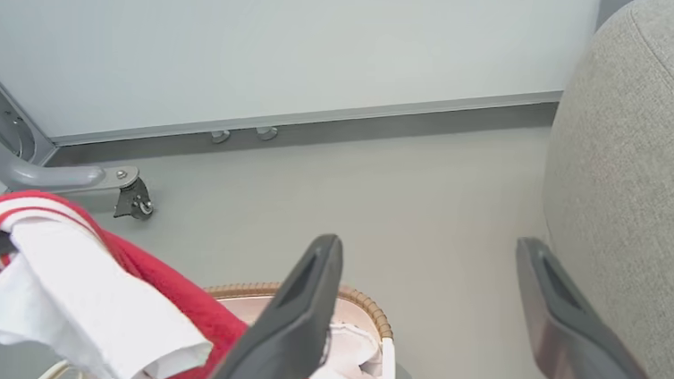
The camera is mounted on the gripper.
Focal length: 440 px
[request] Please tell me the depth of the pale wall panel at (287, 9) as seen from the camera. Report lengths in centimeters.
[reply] approximately 62.5 centimeters
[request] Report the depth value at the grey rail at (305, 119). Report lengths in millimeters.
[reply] approximately 749 millimeters
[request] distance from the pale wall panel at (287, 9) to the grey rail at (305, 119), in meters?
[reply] approximately 0.179 meters
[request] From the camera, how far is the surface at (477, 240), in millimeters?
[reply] approximately 567 millimeters
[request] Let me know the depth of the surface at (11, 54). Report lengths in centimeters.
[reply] approximately 75.0 centimeters
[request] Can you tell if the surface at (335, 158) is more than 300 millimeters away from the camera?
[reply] yes
